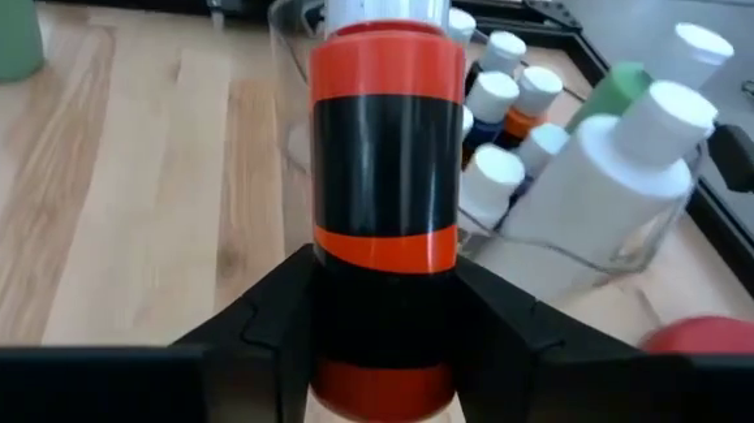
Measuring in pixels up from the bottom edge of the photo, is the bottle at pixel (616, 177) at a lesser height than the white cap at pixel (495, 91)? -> yes
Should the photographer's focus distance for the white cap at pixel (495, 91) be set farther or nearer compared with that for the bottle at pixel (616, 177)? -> farther
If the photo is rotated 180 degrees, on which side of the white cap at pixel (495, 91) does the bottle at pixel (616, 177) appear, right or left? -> left
